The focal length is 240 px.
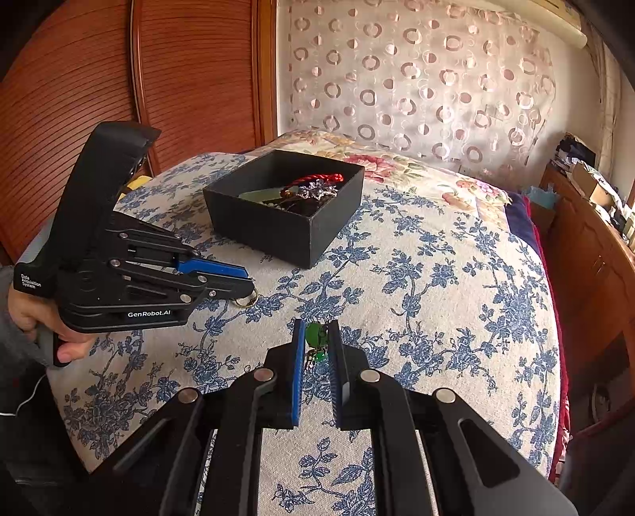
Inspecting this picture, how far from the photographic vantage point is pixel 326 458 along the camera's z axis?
114 millimetres

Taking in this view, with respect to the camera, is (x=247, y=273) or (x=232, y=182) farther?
(x=232, y=182)

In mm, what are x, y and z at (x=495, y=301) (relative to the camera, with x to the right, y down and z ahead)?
(180, 33, 195)

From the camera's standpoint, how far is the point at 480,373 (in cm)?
14.6

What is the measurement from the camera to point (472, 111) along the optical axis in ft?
4.274

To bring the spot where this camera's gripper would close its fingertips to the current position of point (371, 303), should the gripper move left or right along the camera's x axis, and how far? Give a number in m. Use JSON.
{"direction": "right", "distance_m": 0.045}

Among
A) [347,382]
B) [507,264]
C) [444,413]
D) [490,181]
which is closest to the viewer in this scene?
[444,413]

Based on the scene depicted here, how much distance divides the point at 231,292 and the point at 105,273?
9.8 centimetres

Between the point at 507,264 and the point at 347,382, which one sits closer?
the point at 347,382

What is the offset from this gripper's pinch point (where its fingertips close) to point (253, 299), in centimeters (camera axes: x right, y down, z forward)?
(-5.3, -1.0, 6.9)

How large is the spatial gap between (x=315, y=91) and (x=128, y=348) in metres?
2.326

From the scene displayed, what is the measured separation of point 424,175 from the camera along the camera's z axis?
107.2 cm

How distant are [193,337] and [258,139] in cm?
143.4

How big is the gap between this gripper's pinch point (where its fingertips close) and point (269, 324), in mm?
65

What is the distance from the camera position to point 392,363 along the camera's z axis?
6.27 inches

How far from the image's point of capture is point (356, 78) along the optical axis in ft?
5.111

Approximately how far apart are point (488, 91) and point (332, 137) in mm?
1330

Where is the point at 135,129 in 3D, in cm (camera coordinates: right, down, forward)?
(-7.9, -6.0, 7.1)

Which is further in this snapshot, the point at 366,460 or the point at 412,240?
the point at 412,240

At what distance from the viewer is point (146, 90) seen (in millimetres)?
566

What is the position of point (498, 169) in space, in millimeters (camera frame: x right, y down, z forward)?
(1494, -806, 1472)

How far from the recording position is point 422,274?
22.1 cm

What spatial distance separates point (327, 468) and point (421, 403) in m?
0.088

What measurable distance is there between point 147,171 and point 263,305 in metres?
0.971

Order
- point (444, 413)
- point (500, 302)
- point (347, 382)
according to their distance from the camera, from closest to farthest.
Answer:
point (444, 413) → point (347, 382) → point (500, 302)

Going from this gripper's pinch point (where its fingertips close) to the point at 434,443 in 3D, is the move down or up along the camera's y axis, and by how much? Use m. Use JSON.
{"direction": "down", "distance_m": 0.018}

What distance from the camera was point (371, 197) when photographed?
32.0cm
